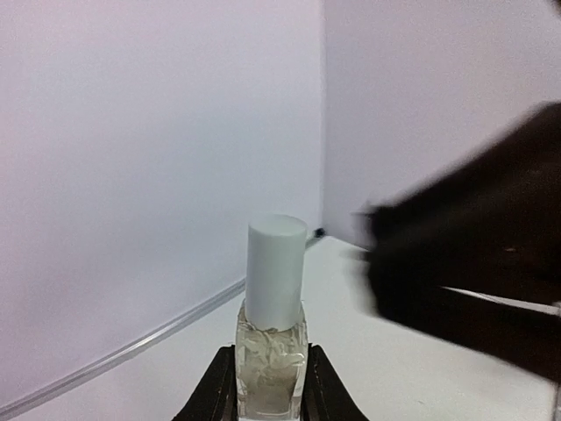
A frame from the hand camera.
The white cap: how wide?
1.5 centimetres
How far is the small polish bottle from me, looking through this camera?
8.3 centimetres
